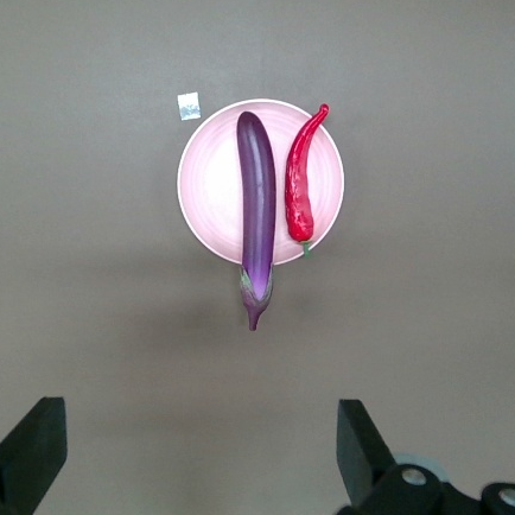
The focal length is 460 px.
how far do my fingers have to go to hit the small pale scrap at (190, 103), each way
[1] 0.04 m to the right / 0.19 m down / 0.41 m forward [2] 0.04 m to the left / 0.19 m up / 0.41 m forward [3] 0.04 m to the right / 0.19 m up / 0.41 m forward [4] 0.04 m to the left / 0.19 m down / 0.41 m forward
Answer: [2]
